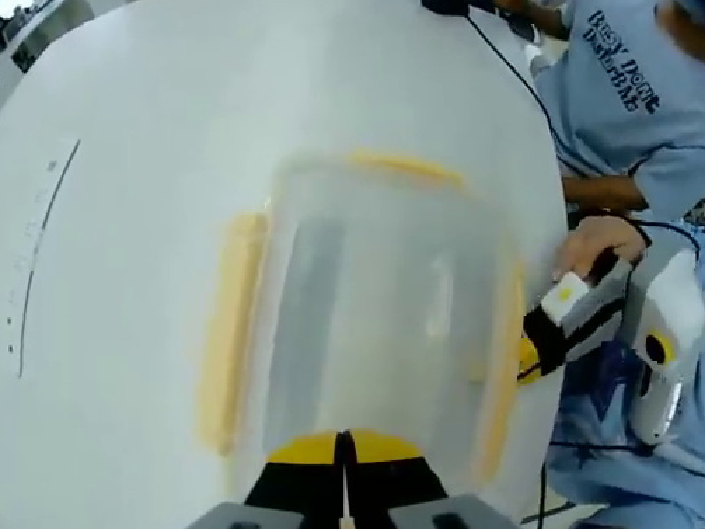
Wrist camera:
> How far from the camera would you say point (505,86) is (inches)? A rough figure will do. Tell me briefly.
Roughly 11 inches from the viewpoint.
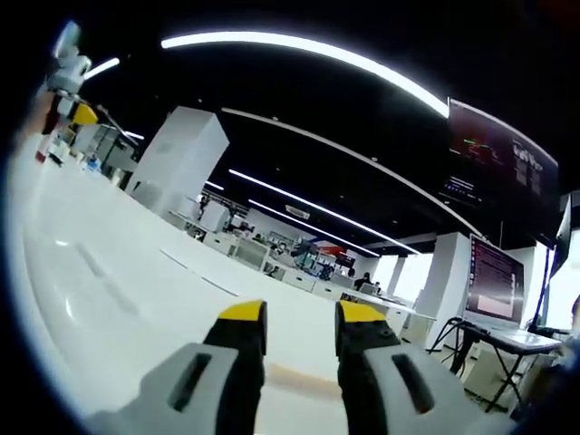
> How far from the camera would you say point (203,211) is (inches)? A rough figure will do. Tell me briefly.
Roughly 112 inches from the viewpoint.
